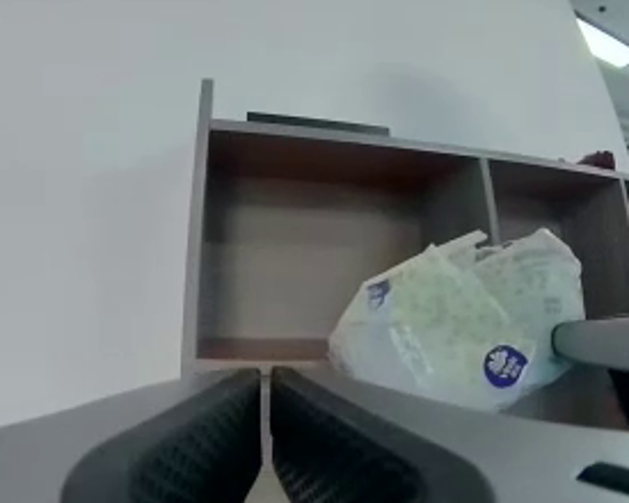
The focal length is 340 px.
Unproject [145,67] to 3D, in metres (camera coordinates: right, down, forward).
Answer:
(-0.235, -0.258, 0.405)

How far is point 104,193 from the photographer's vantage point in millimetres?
372

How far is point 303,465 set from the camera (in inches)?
3.80

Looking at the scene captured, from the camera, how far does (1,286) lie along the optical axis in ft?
1.07

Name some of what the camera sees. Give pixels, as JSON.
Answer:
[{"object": "pack", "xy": [460, 318]}]

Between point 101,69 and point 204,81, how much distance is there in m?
0.22

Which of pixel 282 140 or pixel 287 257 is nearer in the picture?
pixel 282 140

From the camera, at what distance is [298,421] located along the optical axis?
98 millimetres

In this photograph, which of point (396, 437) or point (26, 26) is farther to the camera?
point (26, 26)

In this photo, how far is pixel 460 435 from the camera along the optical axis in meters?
0.07

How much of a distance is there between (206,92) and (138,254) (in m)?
0.21

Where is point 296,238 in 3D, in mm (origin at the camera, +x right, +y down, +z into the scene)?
(-23, -16, 440)

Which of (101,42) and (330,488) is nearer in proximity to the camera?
(330,488)

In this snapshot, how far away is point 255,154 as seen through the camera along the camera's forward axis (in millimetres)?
359

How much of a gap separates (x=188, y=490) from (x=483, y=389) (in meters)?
0.15

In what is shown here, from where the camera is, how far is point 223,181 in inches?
16.49

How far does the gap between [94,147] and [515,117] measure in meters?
0.71

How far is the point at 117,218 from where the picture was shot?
1.228 ft
